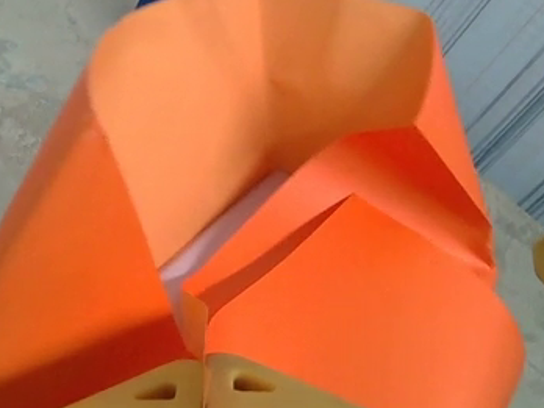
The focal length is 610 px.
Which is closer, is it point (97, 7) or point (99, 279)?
point (99, 279)

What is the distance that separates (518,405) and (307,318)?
340 millimetres

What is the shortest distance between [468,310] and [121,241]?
0.087 meters

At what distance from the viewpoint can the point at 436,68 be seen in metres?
0.150

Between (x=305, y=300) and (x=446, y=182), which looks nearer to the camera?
(x=305, y=300)

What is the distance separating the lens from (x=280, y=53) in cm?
15.7

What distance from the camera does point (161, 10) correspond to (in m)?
0.122

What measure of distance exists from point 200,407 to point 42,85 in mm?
357

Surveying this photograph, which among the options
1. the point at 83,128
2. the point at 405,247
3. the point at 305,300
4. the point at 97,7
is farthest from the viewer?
the point at 97,7

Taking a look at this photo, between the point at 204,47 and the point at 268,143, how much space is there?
1.48 inches

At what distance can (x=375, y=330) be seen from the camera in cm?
13.3

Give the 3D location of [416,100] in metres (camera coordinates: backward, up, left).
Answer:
(-0.148, 0.025, -0.034)

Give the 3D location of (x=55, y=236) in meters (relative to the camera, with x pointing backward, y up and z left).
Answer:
(-0.089, -0.005, 0.033)

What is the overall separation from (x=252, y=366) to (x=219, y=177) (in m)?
0.072

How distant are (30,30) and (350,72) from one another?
34.0 cm

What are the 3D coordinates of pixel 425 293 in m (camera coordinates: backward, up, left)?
(-0.145, -0.020, -0.034)

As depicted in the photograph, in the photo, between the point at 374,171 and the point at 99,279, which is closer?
the point at 99,279

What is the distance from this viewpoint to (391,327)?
0.442 feet

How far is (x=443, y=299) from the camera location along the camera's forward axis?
5.72 inches

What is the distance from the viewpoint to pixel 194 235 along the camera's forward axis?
14.9 cm

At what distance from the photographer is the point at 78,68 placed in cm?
42.0

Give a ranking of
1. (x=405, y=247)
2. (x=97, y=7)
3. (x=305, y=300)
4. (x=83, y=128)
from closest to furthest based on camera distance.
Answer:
(x=83, y=128) < (x=305, y=300) < (x=405, y=247) < (x=97, y=7)

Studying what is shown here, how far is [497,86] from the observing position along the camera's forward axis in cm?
67.7
